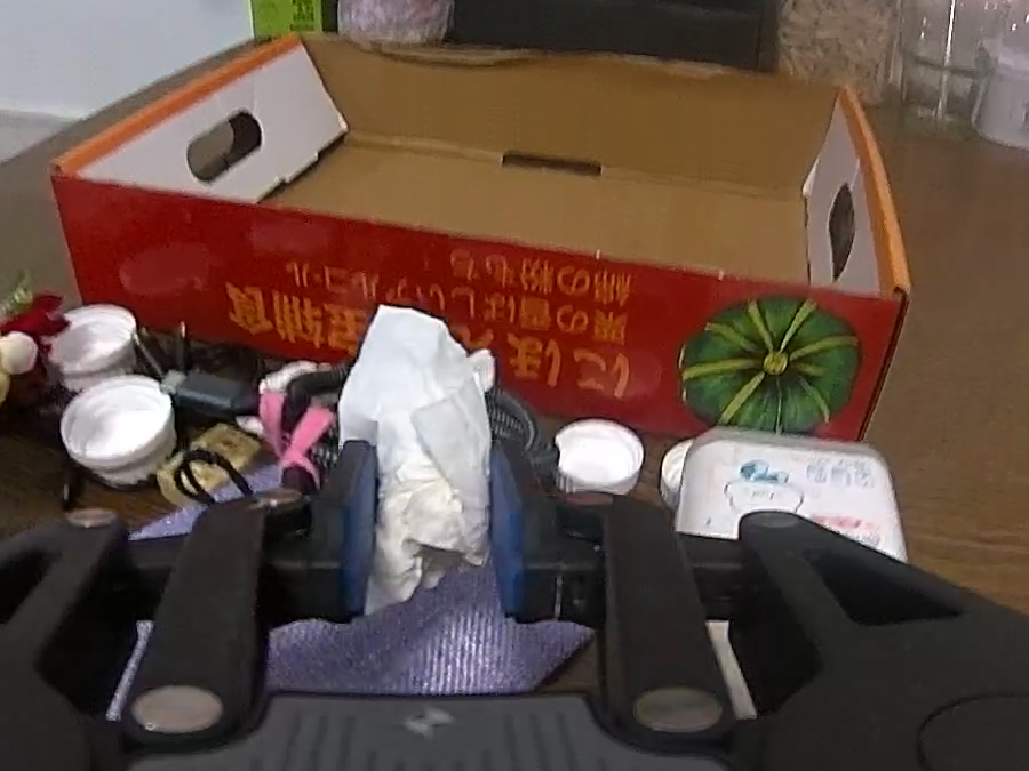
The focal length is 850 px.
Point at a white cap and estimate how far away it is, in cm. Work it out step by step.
Location: (598, 452)
Opposite edges: (558, 456), (643, 456)
Size in pixels = 643 - 558 = 85 px
True size ≈ 2.8 cm
Distance = focal length × true size / size in pixels = 850 × 2.8 / 85 = 28.0 cm
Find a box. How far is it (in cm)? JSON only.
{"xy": [738, 251], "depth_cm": 40.1}
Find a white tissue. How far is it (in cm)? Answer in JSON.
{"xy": [414, 395], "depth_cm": 14.5}
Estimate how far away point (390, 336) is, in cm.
15.8
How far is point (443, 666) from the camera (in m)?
0.189
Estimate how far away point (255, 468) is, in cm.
26.4
